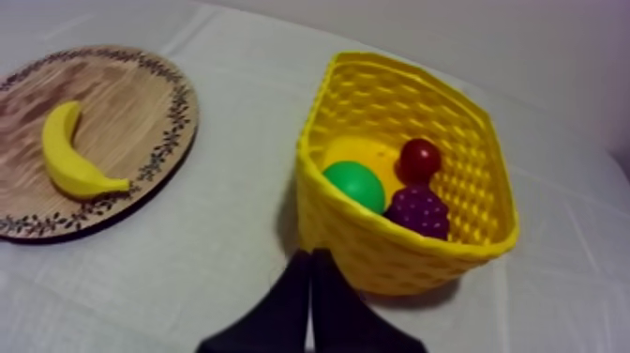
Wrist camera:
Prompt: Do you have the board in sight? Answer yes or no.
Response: yes

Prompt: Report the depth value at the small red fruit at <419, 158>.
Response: 0.369 meters

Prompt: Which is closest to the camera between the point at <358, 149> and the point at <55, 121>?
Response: the point at <55, 121>

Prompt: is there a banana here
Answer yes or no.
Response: yes

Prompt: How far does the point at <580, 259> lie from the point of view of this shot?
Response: 0.387 meters

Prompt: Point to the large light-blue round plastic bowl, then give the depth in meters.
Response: not in view

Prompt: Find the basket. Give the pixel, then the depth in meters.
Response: <375, 245>, 0.226 meters

